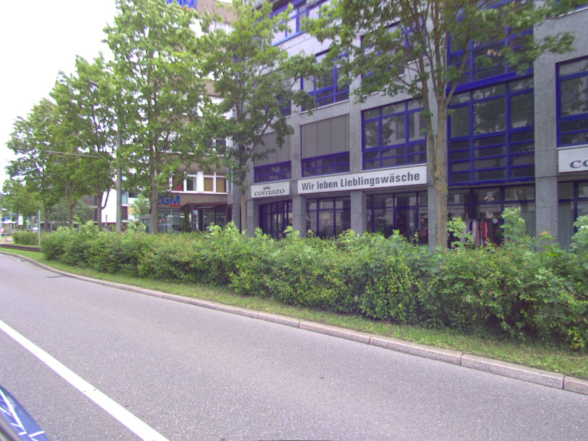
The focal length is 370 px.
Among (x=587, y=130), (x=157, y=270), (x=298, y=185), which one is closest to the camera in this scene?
(x=157, y=270)

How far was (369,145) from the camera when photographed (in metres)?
18.0

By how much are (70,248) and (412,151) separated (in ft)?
46.7

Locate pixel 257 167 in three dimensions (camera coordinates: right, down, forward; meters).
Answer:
(-2.16, -3.04, 21.75)

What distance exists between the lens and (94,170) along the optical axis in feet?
85.7

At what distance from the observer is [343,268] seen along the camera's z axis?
5930 millimetres

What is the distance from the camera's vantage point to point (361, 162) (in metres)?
17.1

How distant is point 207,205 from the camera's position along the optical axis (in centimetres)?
2712

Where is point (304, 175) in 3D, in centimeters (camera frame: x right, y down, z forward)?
(59, -236, 1959)

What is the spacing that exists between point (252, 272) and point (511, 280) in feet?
15.4

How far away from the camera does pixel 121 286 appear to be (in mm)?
9758

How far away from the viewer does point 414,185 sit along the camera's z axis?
1528cm

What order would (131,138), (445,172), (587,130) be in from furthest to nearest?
(131,138), (587,130), (445,172)

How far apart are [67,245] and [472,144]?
16297 mm

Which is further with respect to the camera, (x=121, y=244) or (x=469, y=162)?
(x=469, y=162)

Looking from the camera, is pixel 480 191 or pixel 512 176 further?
pixel 480 191

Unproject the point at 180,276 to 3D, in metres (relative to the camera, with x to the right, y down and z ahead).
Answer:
(-2.83, 1.35, 9.19)

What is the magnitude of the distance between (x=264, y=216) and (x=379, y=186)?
44.4 feet

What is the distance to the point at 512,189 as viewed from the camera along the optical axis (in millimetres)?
15562

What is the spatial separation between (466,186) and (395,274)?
12.7m

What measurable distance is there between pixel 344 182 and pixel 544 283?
535 inches

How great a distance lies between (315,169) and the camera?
18974 mm

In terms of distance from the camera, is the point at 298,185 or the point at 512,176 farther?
the point at 298,185
